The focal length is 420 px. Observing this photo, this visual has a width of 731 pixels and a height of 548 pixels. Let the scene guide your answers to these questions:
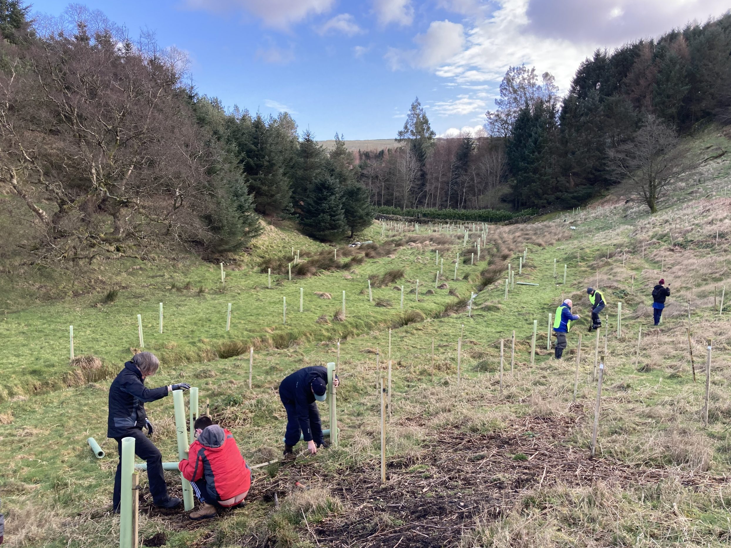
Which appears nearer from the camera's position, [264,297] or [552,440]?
[552,440]

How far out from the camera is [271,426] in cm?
835

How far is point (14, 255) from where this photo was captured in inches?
732

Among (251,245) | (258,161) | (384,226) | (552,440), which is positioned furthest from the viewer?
(384,226)

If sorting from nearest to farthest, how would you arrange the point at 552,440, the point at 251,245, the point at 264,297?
the point at 552,440 < the point at 264,297 < the point at 251,245

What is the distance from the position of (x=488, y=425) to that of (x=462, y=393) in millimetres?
2245

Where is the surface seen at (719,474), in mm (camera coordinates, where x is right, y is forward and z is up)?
(3870, 4621, -2191)

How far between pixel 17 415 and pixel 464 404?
9.73 meters

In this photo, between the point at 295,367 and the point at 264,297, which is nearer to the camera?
the point at 295,367

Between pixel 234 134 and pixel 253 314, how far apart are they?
24398 mm

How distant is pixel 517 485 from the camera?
188 inches

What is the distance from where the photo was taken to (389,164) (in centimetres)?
7490

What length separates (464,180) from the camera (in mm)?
72164

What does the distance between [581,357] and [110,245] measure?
20.3 m

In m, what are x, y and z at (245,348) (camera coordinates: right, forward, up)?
(-4.04, 14.13, -2.50)

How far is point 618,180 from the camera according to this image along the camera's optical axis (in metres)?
47.7

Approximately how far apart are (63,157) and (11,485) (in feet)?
64.7

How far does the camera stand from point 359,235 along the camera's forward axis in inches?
1538

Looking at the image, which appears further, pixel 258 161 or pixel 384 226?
pixel 384 226

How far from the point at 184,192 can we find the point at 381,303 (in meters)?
12.3

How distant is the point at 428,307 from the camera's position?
764 inches

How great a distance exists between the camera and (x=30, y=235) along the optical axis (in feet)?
62.8

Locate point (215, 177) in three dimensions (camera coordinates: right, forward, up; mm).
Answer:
(-9284, 25796, 5984)
